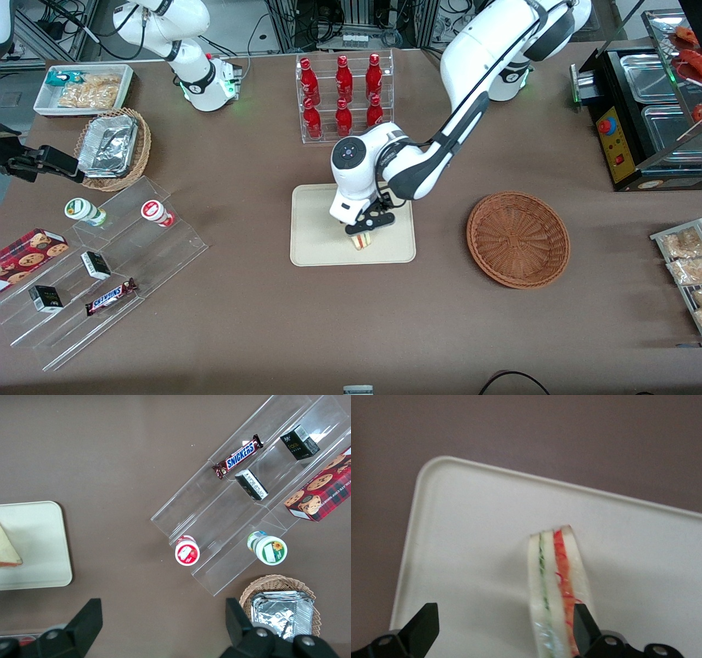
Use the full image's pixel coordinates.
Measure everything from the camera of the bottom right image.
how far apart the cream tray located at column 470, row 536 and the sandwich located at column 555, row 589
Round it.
approx. 0.11 m
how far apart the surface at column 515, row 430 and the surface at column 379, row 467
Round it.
approx. 0.17 m
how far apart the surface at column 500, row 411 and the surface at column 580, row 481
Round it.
approx. 0.12 m
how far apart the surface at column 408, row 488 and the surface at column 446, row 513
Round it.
approx. 0.06 m
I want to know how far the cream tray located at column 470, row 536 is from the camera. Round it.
approx. 0.26 m
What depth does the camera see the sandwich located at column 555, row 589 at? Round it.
approx. 0.23 m
